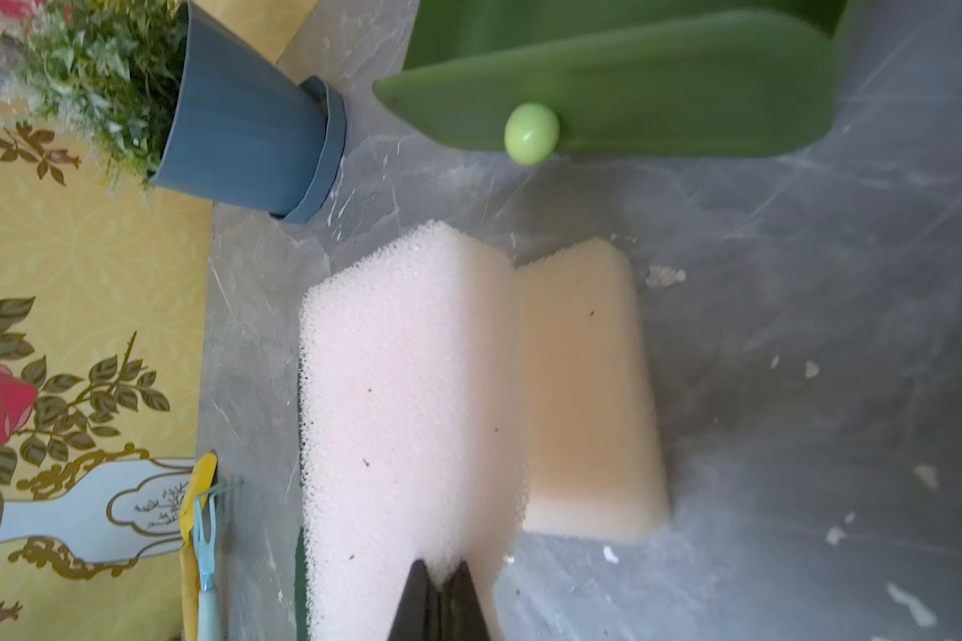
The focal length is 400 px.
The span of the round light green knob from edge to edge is 0.023 m.
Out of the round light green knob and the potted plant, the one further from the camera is the potted plant.
